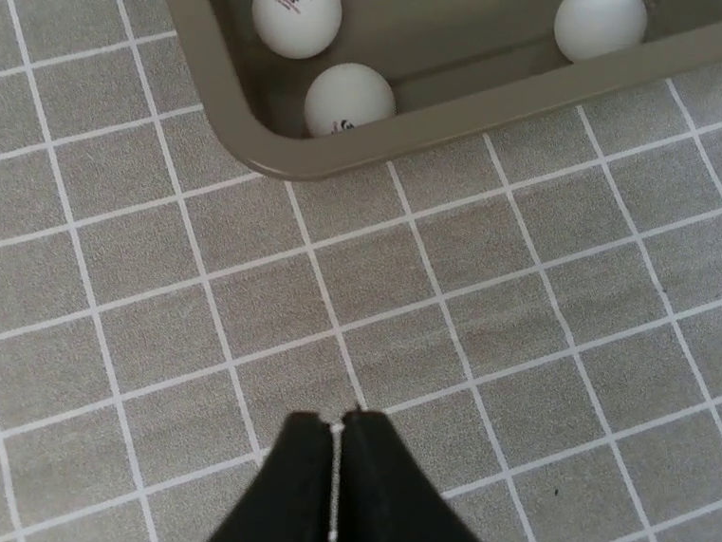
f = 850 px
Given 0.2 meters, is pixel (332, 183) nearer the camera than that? No
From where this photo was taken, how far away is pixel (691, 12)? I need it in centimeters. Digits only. 42.9
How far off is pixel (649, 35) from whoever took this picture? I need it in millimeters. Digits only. 421
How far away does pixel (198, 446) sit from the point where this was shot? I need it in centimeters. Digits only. 34.6
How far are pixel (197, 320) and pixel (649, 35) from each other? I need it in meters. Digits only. 0.255
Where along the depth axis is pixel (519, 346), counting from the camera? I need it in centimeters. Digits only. 37.5
